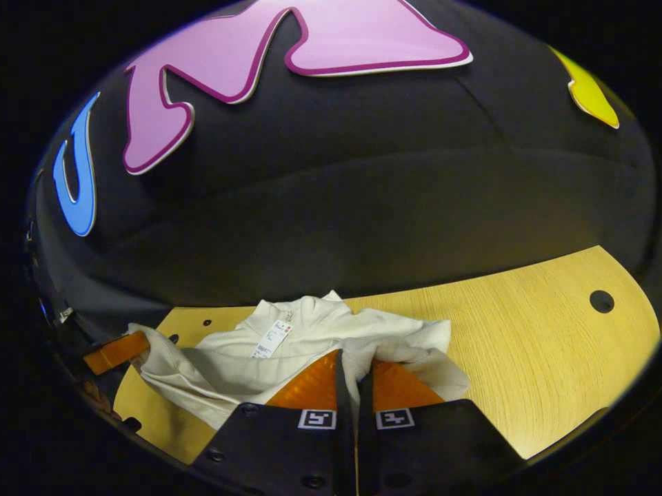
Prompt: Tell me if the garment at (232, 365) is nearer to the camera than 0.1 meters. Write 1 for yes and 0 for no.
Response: 0

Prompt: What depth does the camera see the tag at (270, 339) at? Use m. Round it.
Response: approximately 0.31 meters

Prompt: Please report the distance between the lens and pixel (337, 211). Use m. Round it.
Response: approximately 0.25 meters

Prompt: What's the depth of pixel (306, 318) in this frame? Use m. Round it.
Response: approximately 0.33 meters

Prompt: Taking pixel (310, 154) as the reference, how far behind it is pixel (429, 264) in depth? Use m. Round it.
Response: approximately 0.10 meters

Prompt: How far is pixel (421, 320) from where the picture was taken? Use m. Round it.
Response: approximately 0.25 meters

